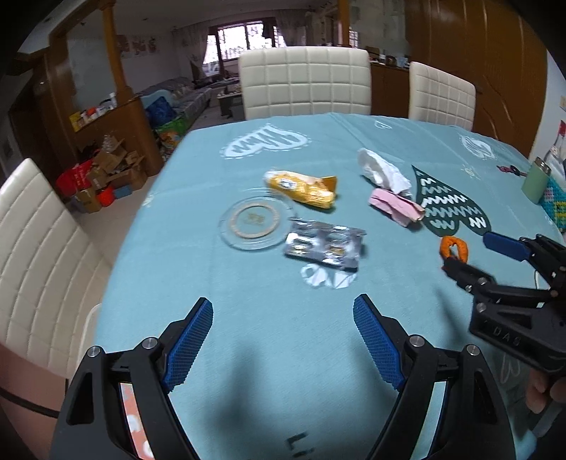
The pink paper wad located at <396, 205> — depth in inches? 8.5
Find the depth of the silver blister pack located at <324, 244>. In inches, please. 8.2
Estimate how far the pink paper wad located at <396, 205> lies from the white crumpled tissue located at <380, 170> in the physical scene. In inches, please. 2.1
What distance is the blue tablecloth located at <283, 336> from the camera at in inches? 6.2
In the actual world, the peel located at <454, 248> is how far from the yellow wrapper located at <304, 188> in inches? 7.4
